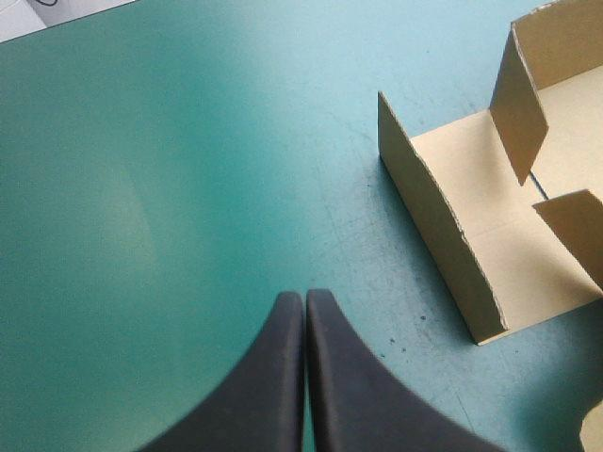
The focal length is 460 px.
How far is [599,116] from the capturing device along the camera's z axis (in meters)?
0.403

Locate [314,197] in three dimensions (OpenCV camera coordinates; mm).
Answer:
(15, -5, 417)

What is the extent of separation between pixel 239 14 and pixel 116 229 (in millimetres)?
265

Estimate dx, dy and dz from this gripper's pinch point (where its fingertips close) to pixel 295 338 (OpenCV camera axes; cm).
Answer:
(-0.2, -0.5, -2.8)

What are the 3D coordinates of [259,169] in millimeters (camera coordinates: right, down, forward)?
(-36, -31, 436)

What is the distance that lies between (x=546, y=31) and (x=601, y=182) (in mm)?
129

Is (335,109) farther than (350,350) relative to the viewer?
Yes

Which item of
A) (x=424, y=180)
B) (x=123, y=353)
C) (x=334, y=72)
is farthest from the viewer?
(x=334, y=72)

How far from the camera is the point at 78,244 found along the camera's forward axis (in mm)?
434

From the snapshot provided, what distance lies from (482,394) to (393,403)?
0.315 m

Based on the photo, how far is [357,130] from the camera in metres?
0.436

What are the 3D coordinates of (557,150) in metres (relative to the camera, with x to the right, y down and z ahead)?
(0.219, -0.045, 0.397)

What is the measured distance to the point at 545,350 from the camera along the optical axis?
0.344 meters

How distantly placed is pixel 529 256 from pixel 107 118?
417 millimetres

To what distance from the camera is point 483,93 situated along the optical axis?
43.0cm

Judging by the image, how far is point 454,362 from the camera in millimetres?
350

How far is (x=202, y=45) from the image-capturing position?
19.81 inches

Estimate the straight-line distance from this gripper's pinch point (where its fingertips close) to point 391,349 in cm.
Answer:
26.3

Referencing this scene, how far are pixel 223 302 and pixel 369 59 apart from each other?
273 millimetres

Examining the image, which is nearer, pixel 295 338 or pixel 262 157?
pixel 295 338

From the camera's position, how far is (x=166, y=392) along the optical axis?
14.72 inches

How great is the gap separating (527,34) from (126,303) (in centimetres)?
38.8

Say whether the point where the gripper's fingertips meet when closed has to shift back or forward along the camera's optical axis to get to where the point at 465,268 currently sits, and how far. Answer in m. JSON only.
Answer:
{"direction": "forward", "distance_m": 0.192}

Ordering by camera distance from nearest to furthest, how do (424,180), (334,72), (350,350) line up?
(350,350) → (424,180) → (334,72)

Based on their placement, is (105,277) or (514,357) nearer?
(514,357)

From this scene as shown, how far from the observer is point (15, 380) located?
39.4 cm

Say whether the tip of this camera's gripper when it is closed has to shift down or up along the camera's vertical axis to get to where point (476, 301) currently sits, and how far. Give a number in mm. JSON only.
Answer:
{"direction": "down", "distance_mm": 36}
